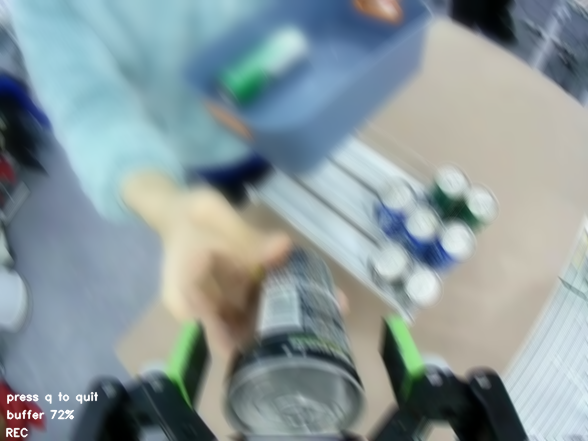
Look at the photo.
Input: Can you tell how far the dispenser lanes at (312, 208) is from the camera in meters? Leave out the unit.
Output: 0.618
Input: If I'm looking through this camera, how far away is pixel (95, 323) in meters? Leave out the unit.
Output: 1.527
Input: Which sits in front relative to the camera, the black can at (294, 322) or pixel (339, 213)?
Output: black can at (294, 322)
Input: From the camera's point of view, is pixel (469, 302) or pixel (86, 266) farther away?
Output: pixel (86, 266)
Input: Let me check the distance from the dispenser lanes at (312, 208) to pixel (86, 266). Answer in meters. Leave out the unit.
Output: 1.645
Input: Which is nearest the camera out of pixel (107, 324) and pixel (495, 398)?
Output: pixel (495, 398)
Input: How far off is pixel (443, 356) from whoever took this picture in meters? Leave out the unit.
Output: 0.498
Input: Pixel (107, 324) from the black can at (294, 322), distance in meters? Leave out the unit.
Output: 1.789
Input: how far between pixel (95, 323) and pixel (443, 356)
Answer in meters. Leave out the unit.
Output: 1.727
